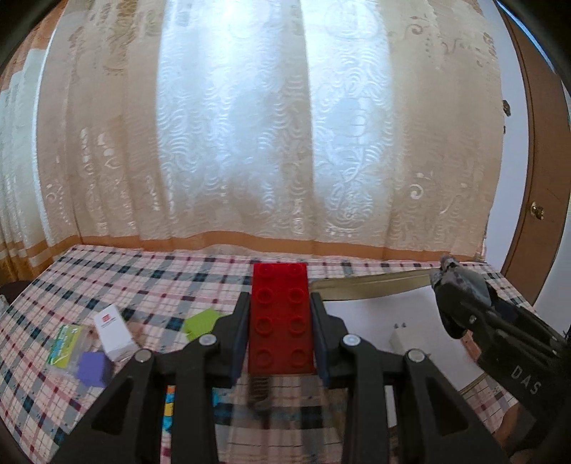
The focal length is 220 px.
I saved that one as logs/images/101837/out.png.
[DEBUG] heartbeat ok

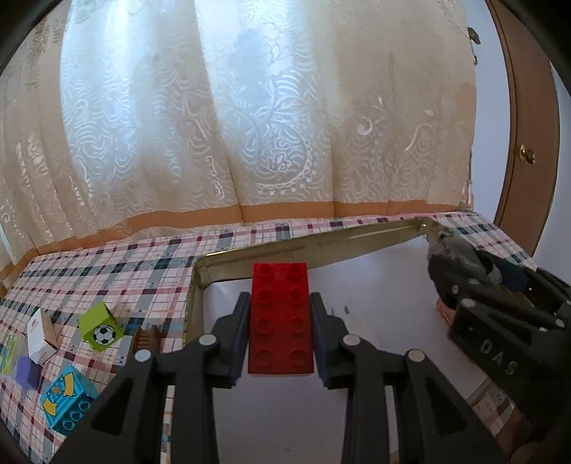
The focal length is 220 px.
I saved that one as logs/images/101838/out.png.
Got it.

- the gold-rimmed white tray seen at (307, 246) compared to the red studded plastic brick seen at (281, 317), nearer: The red studded plastic brick
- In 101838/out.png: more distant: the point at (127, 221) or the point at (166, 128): The point at (127, 221)
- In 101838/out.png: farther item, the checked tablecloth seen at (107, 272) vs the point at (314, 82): The checked tablecloth seen at (107, 272)
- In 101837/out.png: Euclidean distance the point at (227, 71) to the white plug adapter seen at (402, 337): 49 cm
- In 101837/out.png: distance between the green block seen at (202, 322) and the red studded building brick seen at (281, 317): 16 cm
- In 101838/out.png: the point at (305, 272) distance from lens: 12 cm
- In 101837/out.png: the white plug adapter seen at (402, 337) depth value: 21 cm
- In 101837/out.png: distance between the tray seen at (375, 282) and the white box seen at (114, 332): 35 cm
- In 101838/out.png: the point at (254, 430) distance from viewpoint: 10 cm
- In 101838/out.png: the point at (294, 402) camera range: 12 cm
